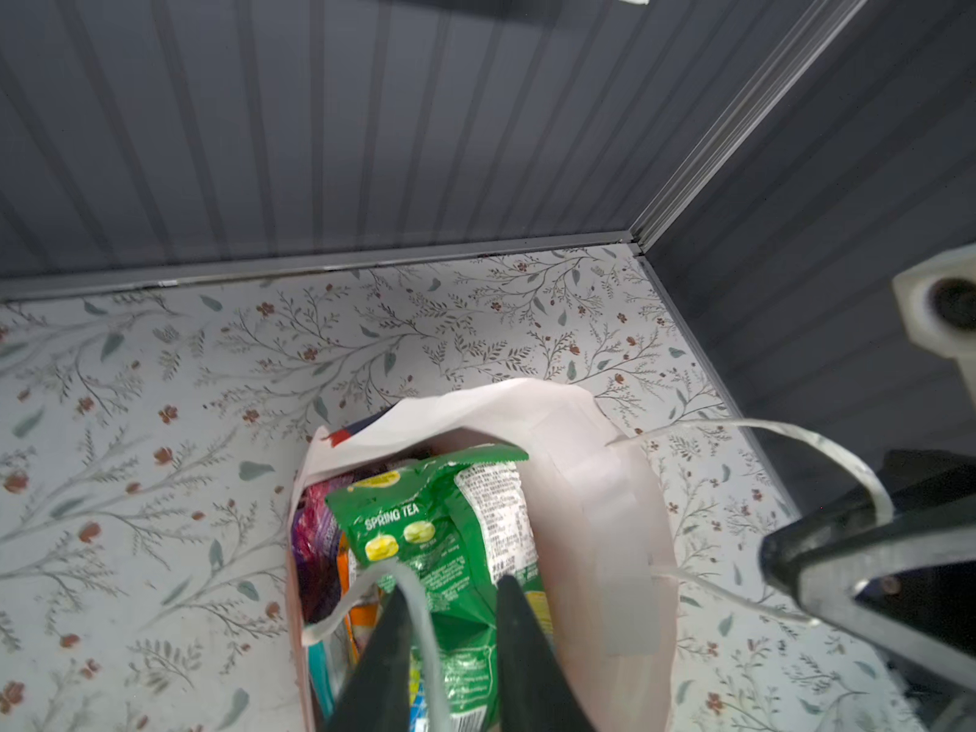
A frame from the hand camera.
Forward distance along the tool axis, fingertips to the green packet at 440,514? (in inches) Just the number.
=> 3.5
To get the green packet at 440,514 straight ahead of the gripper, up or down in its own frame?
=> down
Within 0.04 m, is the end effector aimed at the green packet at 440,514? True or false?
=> False
